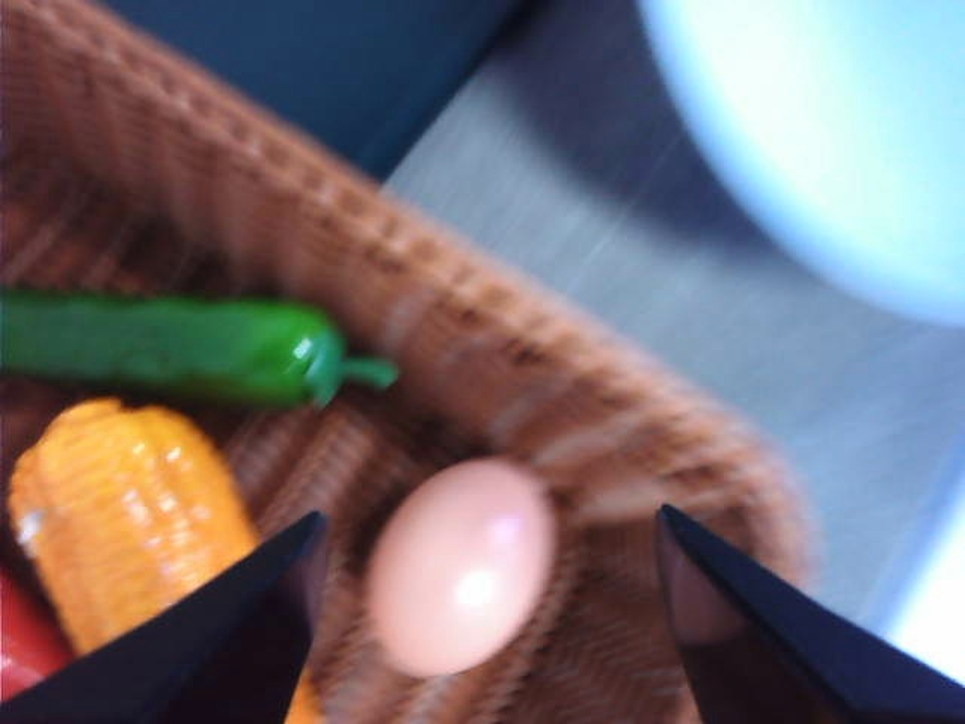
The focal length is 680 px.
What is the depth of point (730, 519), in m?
0.177
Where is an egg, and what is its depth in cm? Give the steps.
Pixel: (460, 564)
Endpoints: (394, 666), (524, 470)
Size in pixels = √((524 - 394)² + (666 - 470)²) = 235 px
Actual size ≈ 6.0 cm
Distance from the camera = focal length × actual size / size in pixels = 680 × 6.0 / 235 = 17.4 cm
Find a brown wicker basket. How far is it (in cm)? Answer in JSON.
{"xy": [153, 181], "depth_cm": 20.5}
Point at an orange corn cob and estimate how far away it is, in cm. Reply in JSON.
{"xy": [128, 512], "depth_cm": 16.1}
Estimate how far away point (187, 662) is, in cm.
7.7
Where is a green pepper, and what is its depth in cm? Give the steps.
Pixel: (235, 350)
Endpoints: (195, 396), (199, 301)
Size in pixels = √((199 - 195)² + (396 - 301)²) = 95 px
Actual size ≈ 2.6 cm
Distance from the camera = focal length × actual size / size in pixels = 680 × 2.6 / 95 = 18.6 cm
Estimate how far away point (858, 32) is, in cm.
26.1
